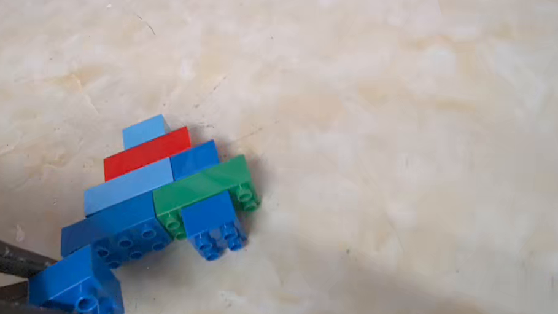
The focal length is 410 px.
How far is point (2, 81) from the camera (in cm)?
43.5
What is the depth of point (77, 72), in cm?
41.2
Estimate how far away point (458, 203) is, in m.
0.246
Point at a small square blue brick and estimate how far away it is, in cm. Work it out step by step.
Position in the image: (144, 131)
Edges: (123, 140), (165, 123)
Span in the image = sqrt((165 - 123)**2 + (140 - 123)**2) = 45 px
Actual span ~ 3.3 cm
Distance = focal length * actual span / span in the image = 410 * 3.3 / 45 = 30.1 cm
